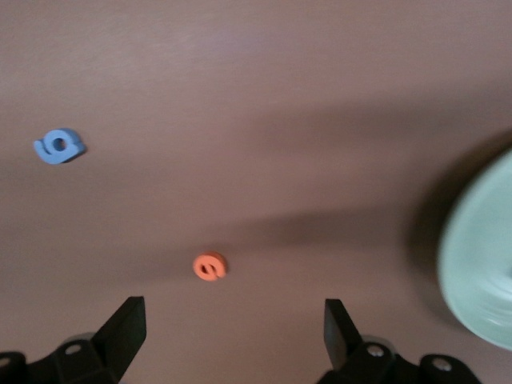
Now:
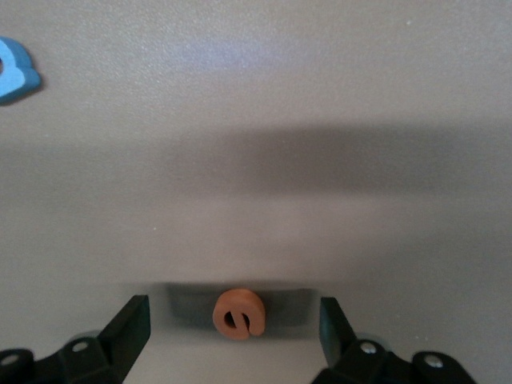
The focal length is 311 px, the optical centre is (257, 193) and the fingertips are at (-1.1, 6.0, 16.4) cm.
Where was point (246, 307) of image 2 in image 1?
[213, 262]
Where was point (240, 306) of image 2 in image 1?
[209, 261]
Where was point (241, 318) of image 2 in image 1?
[210, 268]
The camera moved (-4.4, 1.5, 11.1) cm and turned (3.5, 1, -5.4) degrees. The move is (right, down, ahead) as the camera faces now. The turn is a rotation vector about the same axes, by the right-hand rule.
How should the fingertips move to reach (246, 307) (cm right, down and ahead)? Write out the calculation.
Match in image 1: (213, 262)
Lens distortion: small
Without the rotation = (213, 262) rotated by (-3.5, -1, 5.4) degrees = (199, 278)
Parallax in x = 199 - 246 = -47 px
Pixels from centre = 199 - 257 = -58 px
Depth = (focal length × move right - pixels from centre × move ahead) / parallax = (311 × (-4.4) - (-58) × 11.1) / (-47) = (-1368.4 - (-643.8)) / (-47) = -724.6 / (-47) = 15.4 cm
Right of the camera = (x - centre x) × depth / focal length = (246 - 257) × 15.4 / 311 = -0.5 cm
Down from the camera = (y - centre y) × depth / focal length = (307 - 193) × 15.4 / 311 = 5.6 cm
From the fingertips = (right, down, depth) - fingertips = (-0.5, 5.6, 15.4) - (-1.1, 6.0, 16.4) = (0.6, -0.4, -1.0) cm
If I closed now, would that point be between the fingertips? yes
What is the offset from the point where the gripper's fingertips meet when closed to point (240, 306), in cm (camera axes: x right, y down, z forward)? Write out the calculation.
Match in image 1: (209, 261)
Lens distortion: small
Without the rotation = (209, 261) rotated by (-3.5, -1, 5.4) degrees = (195, 276)
Parallax in x = 195 - 240 = -45 px
Pixels from centre = 195 - 257 = -62 px
Depth = (focal length × move right - pixels from centre × move ahead) / parallax = (311 × (-4.4) - (-62) × 11.1) / (-45) = (-1368.4 - (-688.2)) / (-45) = -680.2 / (-45) = 15.1 cm
Right of the camera = (x - centre x) × depth / focal length = (240 - 257) × 15.1 / 311 = -0.8 cm
Down from the camera = (y - centre y) × depth / focal length = (306 - 193) × 15.1 / 311 = 5.5 cm
From the fingertips = (right, down, depth) - fingertips = (-0.8, 5.5, 15.1) - (-1.1, 6.0, 16.4) = (0.3, -0.5, -1.3) cm
If I closed now, would that point be between the fingertips? yes
